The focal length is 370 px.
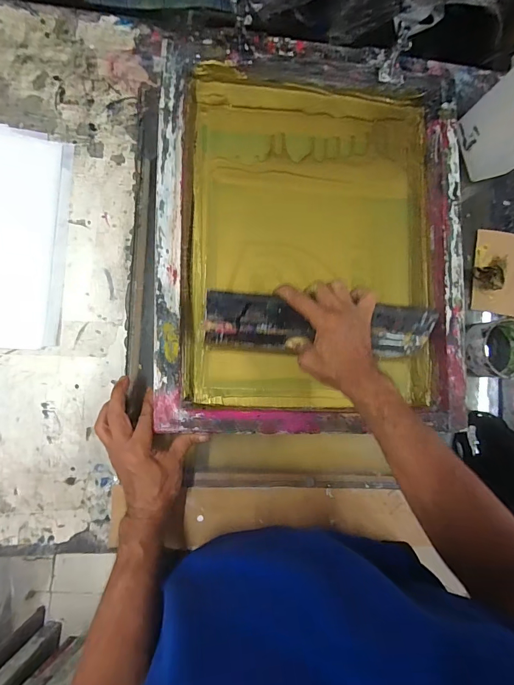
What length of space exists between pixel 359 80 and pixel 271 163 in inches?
6.34

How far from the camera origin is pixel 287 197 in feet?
1.687

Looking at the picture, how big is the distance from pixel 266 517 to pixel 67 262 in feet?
1.398

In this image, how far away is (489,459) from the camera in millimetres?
509

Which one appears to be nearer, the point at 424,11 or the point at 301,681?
the point at 301,681

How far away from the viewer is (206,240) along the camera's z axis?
1.647 ft

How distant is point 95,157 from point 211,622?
534 millimetres

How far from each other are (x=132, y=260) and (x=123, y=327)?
0.298 feet

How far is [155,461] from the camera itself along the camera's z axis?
42.7 centimetres

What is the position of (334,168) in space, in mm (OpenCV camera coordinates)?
(109, -245, 522)

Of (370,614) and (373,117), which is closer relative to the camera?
(370,614)

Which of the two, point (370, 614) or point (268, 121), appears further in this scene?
point (268, 121)

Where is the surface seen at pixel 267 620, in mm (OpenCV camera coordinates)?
(7, 186, 248)

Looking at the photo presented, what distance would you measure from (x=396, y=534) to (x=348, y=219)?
1.428 feet

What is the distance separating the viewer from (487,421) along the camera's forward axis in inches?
20.04

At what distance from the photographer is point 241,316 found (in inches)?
17.99

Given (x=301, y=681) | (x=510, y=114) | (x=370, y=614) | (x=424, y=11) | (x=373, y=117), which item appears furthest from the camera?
(x=424, y=11)

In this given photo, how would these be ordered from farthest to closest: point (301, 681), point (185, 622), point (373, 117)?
point (373, 117)
point (185, 622)
point (301, 681)

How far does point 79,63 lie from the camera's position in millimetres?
496

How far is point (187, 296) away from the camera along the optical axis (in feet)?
1.614

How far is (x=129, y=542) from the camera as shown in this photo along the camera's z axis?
0.408 metres

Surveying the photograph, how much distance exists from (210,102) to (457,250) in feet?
1.294

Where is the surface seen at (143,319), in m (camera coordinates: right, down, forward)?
(-0.151, -0.031, 0.493)
